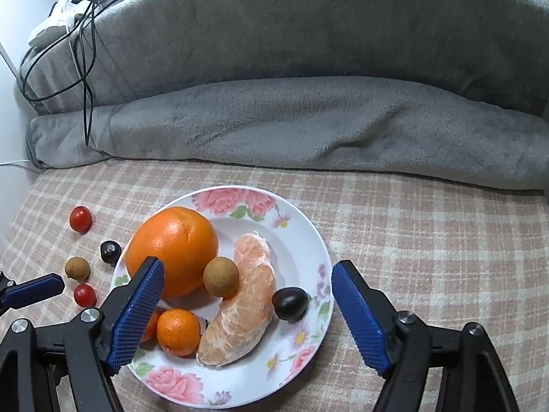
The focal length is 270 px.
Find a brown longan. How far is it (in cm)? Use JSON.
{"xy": [221, 276], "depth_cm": 17.0}
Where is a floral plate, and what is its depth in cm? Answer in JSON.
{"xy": [309, 235], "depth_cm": 18.7}
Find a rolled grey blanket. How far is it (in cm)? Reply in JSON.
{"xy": [309, 123], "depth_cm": 24.4}
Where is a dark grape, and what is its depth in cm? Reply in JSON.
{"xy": [290, 304], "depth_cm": 15.5}
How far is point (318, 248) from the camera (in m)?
0.178
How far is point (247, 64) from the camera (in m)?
0.252
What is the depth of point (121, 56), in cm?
27.8
